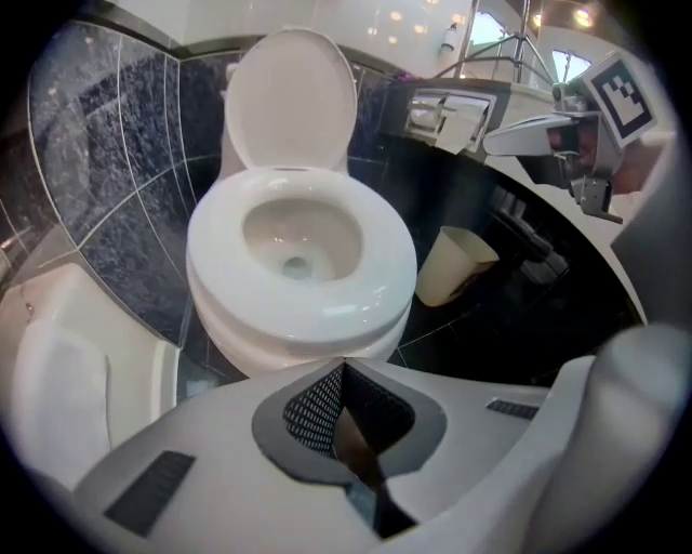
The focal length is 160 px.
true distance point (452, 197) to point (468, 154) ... 17.1 in
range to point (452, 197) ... 26.3 in
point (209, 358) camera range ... 16.9 in
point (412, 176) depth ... 31.9 in
